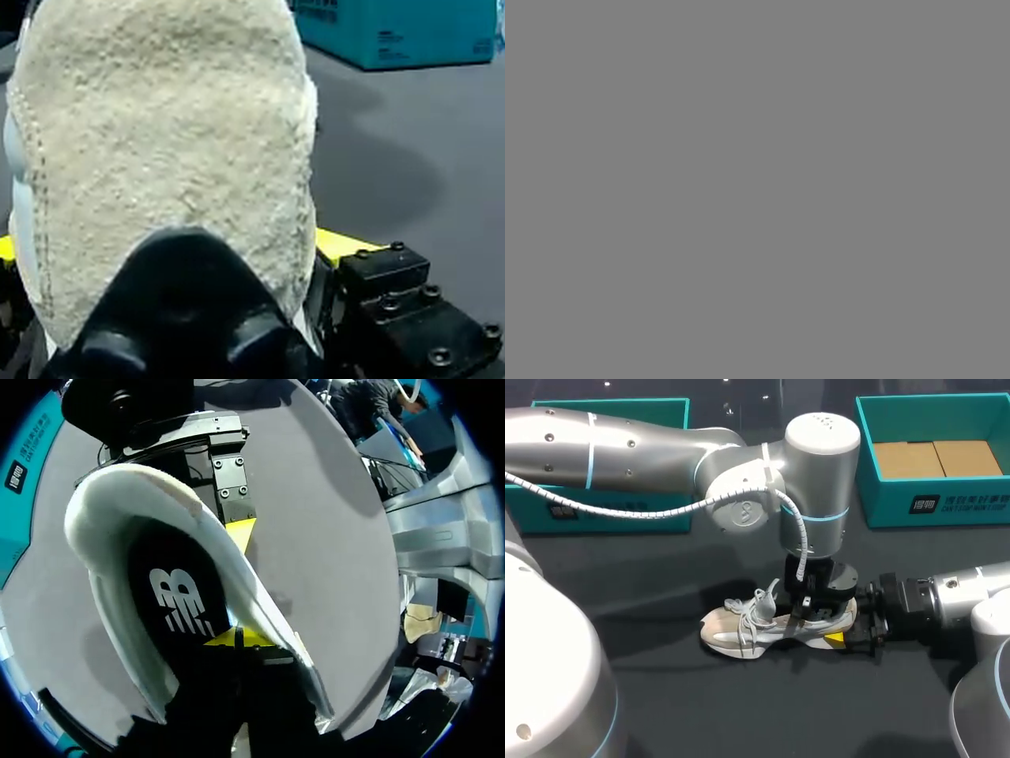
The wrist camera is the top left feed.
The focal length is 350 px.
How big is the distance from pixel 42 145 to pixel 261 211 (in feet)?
0.15

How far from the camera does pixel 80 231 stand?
0.202 ft

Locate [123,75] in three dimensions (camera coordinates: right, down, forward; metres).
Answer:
(-0.024, -0.021, 0.060)

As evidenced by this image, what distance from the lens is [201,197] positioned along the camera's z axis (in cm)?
6.5

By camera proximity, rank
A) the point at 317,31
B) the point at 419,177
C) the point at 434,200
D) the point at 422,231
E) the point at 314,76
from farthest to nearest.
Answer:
1. the point at 317,31
2. the point at 314,76
3. the point at 419,177
4. the point at 434,200
5. the point at 422,231

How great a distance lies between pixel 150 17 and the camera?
0.193 feet

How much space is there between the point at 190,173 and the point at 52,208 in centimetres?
2.8

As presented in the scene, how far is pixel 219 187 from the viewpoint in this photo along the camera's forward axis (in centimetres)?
6.6

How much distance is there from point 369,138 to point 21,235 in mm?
242

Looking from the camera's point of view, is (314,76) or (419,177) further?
(314,76)

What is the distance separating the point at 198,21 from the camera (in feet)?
0.20

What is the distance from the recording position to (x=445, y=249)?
15.5 centimetres

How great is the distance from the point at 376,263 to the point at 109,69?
0.252 ft

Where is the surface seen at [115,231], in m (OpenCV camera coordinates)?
(-0.025, 0.009, 0.062)

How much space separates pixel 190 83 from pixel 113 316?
0.04m

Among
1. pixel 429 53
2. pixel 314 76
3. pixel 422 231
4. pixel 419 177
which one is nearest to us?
pixel 422 231

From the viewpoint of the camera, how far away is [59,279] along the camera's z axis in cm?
6.2

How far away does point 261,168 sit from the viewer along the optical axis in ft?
0.23

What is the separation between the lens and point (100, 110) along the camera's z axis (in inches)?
2.37

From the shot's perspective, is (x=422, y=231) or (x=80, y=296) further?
(x=422, y=231)

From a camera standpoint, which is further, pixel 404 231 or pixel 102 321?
pixel 404 231

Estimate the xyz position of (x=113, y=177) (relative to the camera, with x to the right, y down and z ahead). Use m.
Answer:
(-0.025, -0.002, 0.061)

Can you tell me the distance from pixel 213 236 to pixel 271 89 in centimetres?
3.1
